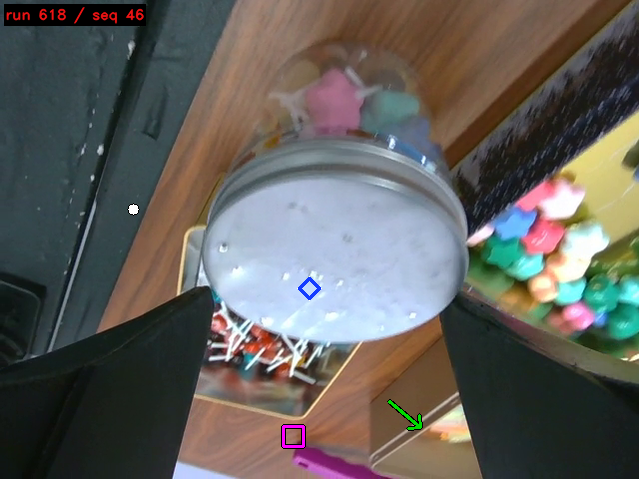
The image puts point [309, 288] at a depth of 12.8 cm.
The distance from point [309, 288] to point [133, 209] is 18.1 cm.
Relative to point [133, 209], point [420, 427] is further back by 5.0 cm.
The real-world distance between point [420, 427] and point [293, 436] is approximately 23.2 cm.
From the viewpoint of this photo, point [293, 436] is 48.4 cm away.
